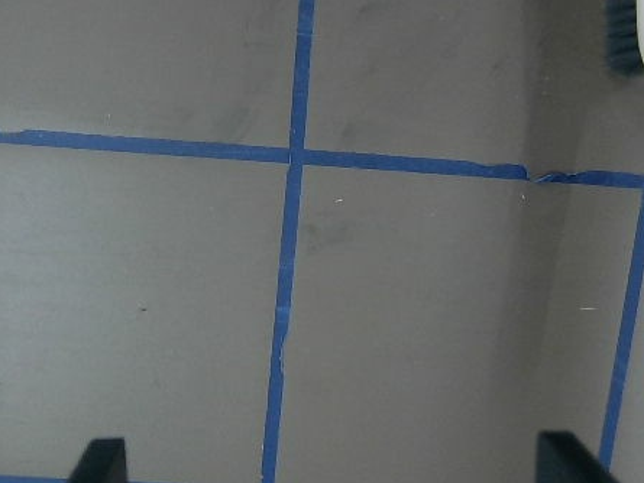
Operator: depth from camera for the point at (520, 135)
Give it in mm.
Robot: 443 mm
Operator: Could you estimate how far the point at (73, 428) is from the camera? Give it in mm.
Robot: 458 mm
Operator: The point at (306, 20) is less than 1000 mm from camera, true?
Robot: yep
Operator: Give me the depth of the point at (416, 250). Give it in mm.
Robot: 453 mm
